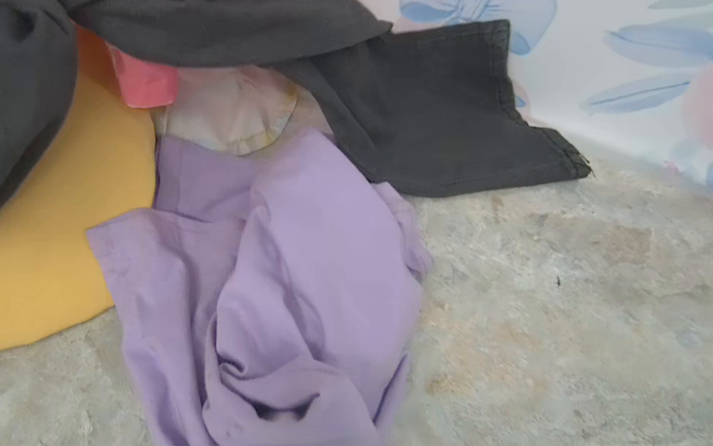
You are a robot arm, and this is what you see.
Query: Is the spot at pixel column 147, row 369 located more distant from the camera compared to the pale pastel cloth @ column 240, row 112? Reply YES or NO.
Result: NO
Query: What's the straight distance from the pale pastel cloth @ column 240, row 112 over to the lilac cloth @ column 280, row 323 in centimeters?
Result: 21.0 cm
Query: What distance separates the spot at pixel column 495, row 398 from the spot at pixel column 484, row 316 in centimeters?
Result: 6.0 cm
Query: how far away is the lilac cloth @ column 280, row 323 from the camera in this shot
Use centimeters.
Result: 28.3 cm
Query: Looking at this photo, what's the depth of the spot at pixel column 495, row 398 in centimeters?
Result: 37.4 cm
Query: Please tell me the depth of the spot at pixel column 569, row 395 as seen from the camera. Use centimeters.
Result: 38.9 cm
Query: Let me know the depth of the spot at pixel column 197, row 176. Use centimeters.
Result: 39.6 cm
Query: Compare the depth of the spot at pixel column 513, row 310 and the spot at pixel column 511, row 429; which is closer to the camera?
Result: the spot at pixel column 511, row 429
